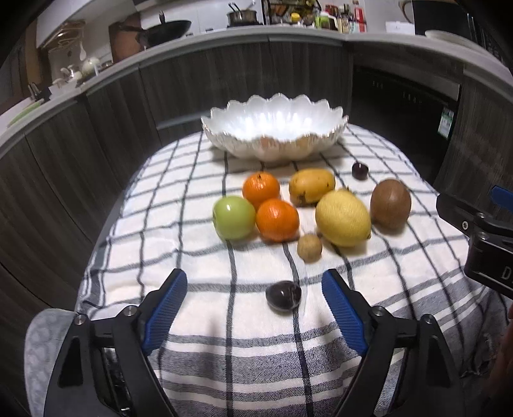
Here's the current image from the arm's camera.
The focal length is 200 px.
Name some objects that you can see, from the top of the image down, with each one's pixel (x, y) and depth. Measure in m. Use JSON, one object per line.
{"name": "white scalloped bowl", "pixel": [279, 127], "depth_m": 0.434}
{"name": "dark cherry", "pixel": [360, 171], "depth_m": 0.273}
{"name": "yellow mango", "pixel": [308, 186], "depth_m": 0.234}
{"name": "brown kiwi", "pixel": [391, 202], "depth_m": 0.187}
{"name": "green apple", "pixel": [234, 217], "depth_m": 0.194}
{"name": "yellow lemon", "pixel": [341, 217], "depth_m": 0.171}
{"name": "small brown longan", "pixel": [309, 247], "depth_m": 0.183}
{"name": "dark cherry", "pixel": [283, 296], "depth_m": 0.148}

